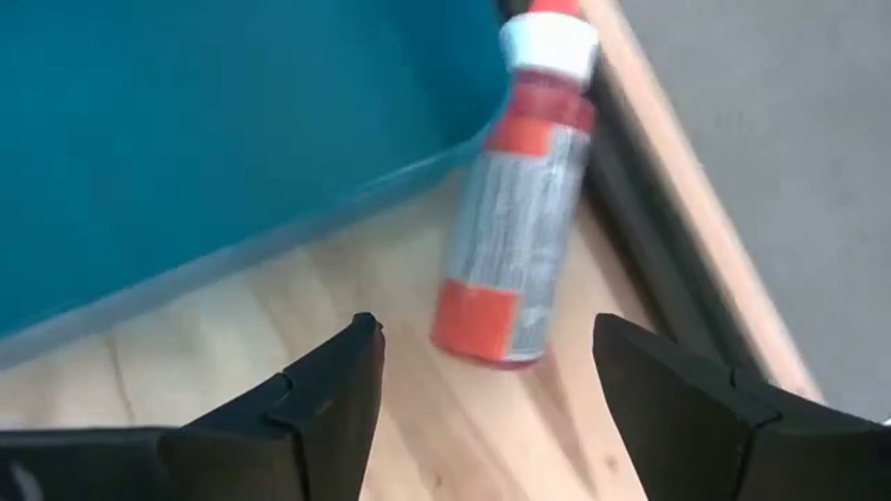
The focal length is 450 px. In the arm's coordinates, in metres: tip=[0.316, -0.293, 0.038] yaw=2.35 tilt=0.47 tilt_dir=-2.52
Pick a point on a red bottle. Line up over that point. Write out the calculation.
Red bottle: pixel (514, 216)
Where the gripper would land: (478, 324)
Gap right in the picture ≈ 0.009 m
Gap up in the picture ≈ 0.030 m
Picture right, in the arm's axes = (cos(yaw), sin(yaw)) = (cos(2.35), sin(2.35)) = (-0.703, 0.711)
Picture up, in the arm's axes = (-sin(yaw), cos(yaw)) = (-0.711, -0.703)
Move = gap right · picture right + gap up · picture up = 0.009 · (-0.703, 0.711) + 0.030 · (-0.711, -0.703) = (-0.028, -0.015) m
New position = tip + move = (0.316, -0.293) + (-0.028, -0.015) = (0.288, -0.308) m
Length of the move = √((-0.028)² + (-0.015)²) = 0.032 m
Lined up to begin with (within 0.02 m)? 0.032 ≥ 0.02, so no
